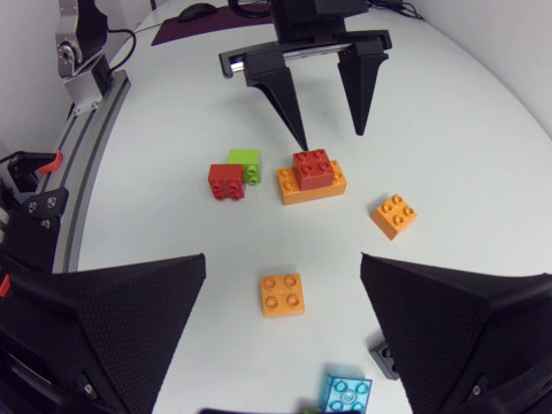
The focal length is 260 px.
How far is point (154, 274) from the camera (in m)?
0.069
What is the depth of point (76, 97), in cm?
29.1
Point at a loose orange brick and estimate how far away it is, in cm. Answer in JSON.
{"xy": [282, 292], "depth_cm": 18.9}
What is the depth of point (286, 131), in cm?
31.6
